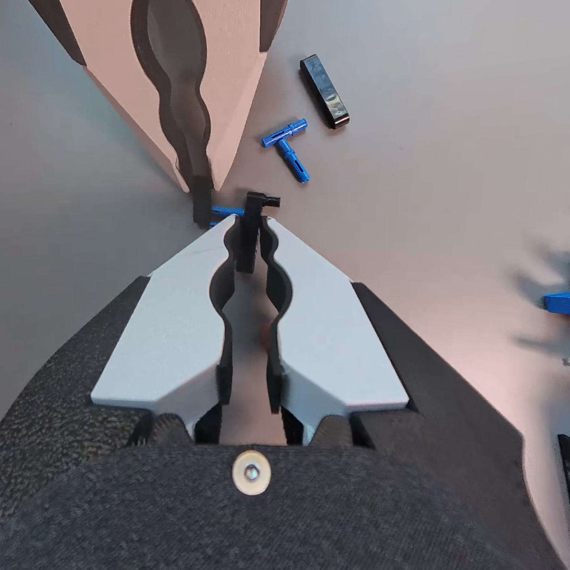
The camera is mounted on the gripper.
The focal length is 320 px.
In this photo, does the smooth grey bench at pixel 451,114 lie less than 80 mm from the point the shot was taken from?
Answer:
Nope.
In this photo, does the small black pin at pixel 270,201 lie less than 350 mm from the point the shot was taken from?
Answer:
Yep.
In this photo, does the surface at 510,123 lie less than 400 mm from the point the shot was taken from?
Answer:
Yep.
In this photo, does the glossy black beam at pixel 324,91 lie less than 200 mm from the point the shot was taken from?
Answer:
Yep.
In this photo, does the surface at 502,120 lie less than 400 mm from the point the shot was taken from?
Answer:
Yep.
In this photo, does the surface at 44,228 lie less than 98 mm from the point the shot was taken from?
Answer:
Nope.
